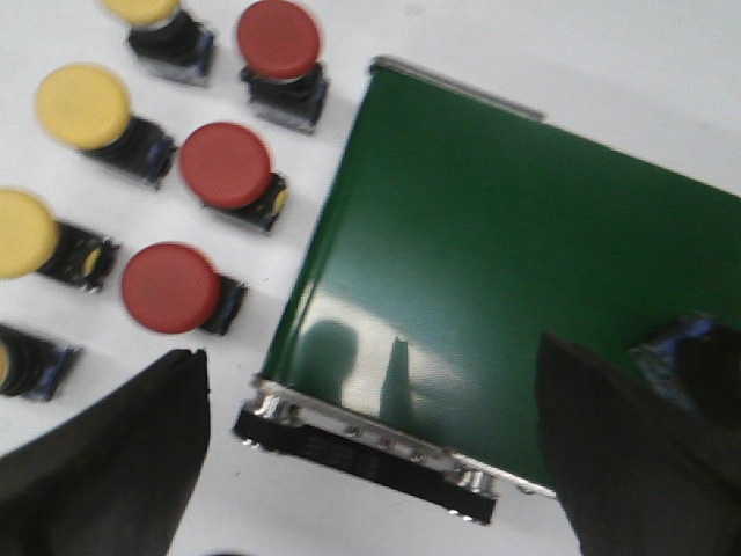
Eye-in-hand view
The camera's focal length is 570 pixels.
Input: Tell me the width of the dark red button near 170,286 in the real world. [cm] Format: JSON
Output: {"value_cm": 3.8}
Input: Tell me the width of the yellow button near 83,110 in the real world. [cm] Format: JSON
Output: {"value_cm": 3.6}
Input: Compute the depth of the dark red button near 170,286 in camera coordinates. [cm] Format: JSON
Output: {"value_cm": 22.7}
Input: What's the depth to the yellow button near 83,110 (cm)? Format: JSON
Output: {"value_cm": 23.4}
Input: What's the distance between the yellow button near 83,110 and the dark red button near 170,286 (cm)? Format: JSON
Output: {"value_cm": 8.1}
